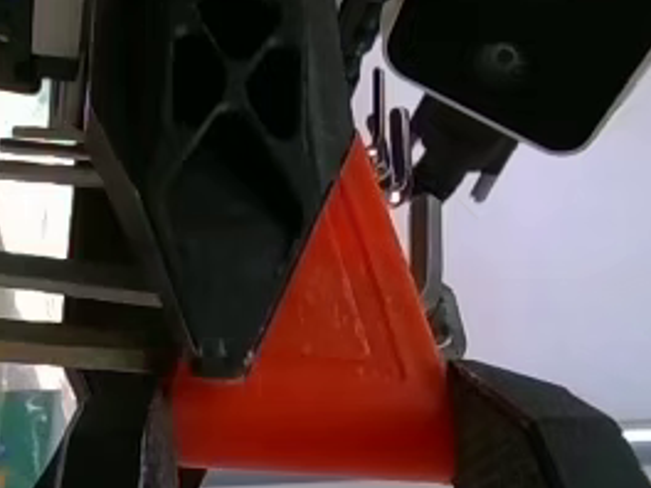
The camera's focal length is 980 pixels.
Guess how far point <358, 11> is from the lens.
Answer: 0.145m
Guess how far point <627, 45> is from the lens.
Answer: 0.159m
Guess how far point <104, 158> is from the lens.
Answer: 0.094m
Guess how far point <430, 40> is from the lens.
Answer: 0.167m
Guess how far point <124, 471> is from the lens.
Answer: 0.071m
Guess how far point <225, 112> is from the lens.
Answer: 0.090m
